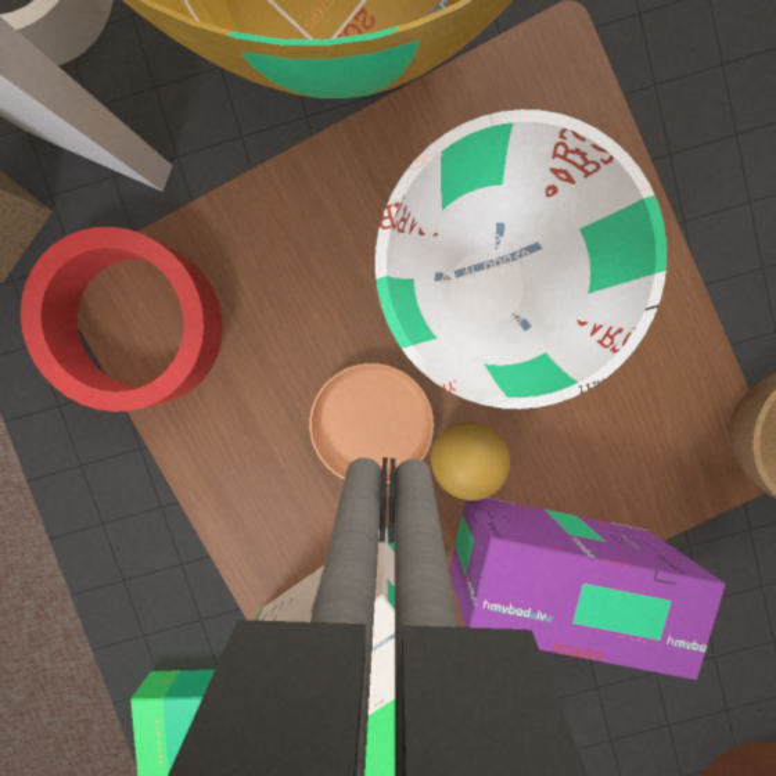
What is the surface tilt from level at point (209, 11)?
Approx. 55°.
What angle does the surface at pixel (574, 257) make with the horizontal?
Approx. 54°.
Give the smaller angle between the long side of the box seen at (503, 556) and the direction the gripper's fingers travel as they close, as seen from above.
Approx. 10°.
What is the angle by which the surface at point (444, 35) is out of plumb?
Approx. 11°.
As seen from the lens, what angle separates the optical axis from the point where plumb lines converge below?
Approx. 5°.
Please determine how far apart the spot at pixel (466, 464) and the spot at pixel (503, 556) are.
Approx. 1.8 in.
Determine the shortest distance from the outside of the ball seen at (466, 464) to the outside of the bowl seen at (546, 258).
Approx. 1.0 in.
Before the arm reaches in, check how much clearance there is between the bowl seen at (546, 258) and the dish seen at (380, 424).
Approx. 1.1 in.
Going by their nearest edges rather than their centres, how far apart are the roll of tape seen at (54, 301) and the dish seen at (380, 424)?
Approx. 2.6 in.
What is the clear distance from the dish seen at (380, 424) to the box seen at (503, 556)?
Approx. 1.5 in.
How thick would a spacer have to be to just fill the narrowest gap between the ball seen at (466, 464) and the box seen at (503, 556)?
Approx. 0.2 in.
